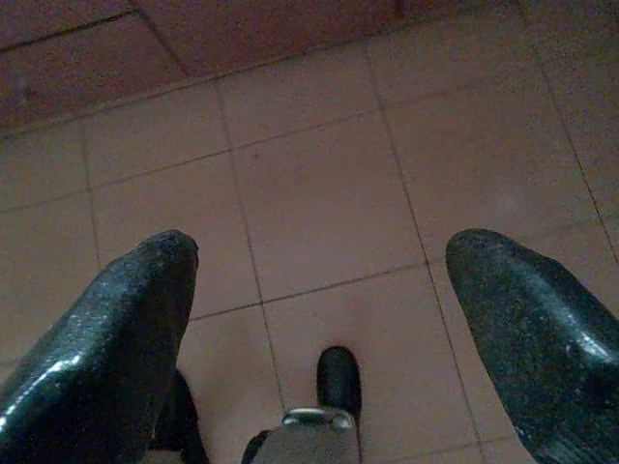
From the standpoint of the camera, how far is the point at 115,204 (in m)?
0.767

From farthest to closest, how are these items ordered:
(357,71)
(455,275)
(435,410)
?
(357,71), (435,410), (455,275)

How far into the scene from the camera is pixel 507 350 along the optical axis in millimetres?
74

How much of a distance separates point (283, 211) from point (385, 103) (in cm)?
27.8

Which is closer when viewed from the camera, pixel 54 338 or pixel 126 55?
pixel 54 338

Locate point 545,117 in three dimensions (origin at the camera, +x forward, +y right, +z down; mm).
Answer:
(692, 422, -196)

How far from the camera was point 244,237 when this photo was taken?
71.9cm

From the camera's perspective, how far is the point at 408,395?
0.635 metres

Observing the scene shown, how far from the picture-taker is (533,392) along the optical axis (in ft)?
0.220

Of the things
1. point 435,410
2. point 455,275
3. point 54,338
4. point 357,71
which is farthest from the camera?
point 357,71

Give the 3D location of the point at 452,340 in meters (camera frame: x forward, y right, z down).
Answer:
(0.645, 0.238, 0.189)

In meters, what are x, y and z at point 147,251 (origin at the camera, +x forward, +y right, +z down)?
(0.081, -0.034, 0.005)

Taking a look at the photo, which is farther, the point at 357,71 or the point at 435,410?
the point at 357,71

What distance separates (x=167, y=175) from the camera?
0.764m

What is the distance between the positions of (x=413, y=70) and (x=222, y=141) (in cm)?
39.0

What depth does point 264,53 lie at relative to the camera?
2.378 ft

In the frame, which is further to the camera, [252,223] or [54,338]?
[252,223]

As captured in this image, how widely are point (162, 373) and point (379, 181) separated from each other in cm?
66.3

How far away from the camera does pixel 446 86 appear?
723mm

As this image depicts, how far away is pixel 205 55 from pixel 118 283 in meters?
0.715

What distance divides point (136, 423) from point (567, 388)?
6.9 centimetres

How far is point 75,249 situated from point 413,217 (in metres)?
0.650

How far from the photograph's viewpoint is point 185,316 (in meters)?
0.088
